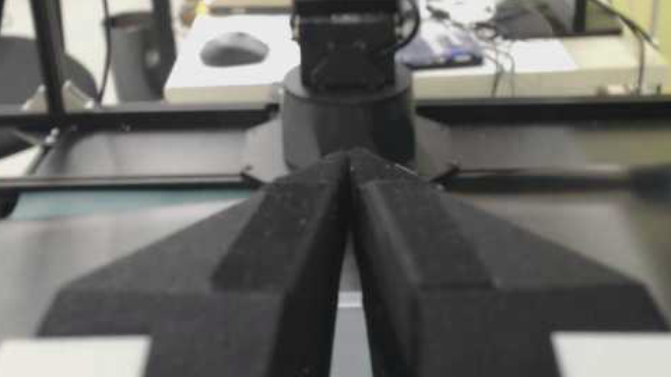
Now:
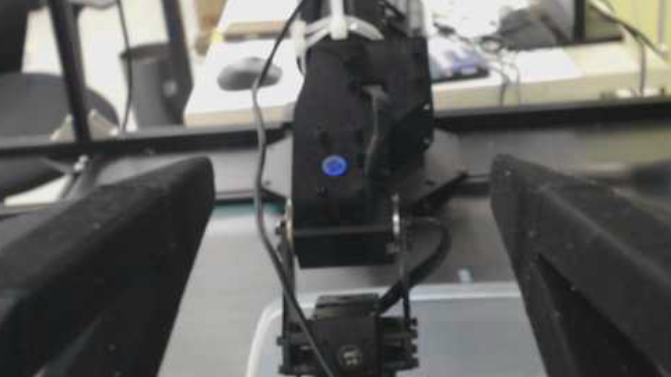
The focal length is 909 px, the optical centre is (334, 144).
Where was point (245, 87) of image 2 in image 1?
[230, 64]
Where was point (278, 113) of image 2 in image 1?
[263, 93]
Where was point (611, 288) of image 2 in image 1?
on the gripper
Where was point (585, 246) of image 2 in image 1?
on the gripper
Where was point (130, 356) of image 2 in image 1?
on the gripper
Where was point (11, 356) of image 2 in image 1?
on the gripper
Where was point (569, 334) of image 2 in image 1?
on the gripper
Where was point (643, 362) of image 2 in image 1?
on the gripper
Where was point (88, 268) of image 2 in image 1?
on the gripper
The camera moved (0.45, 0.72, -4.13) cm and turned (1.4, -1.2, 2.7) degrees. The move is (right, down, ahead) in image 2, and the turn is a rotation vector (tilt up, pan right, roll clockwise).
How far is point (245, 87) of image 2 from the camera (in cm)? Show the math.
Match in image 1: (230, 64)
Lens distortion: small
Corrected for the turn = (230, 64) rotated by (-1.4, 1.2, -2.7) degrees = (246, 91)
Parallax in y = 91 - 87 = 4 px, too small to triangulate
Depth by eye ≈ 118.7 cm
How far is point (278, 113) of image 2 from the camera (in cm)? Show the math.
Match in image 1: (263, 93)
Lens distortion: small
Corrected for the turn = (263, 93) rotated by (-1.4, 1.2, -2.7) degrees = (280, 118)
Parallax in y = 118 - 113 = 5 px, too small to triangulate
Depth by eye ≈ 105.7 cm
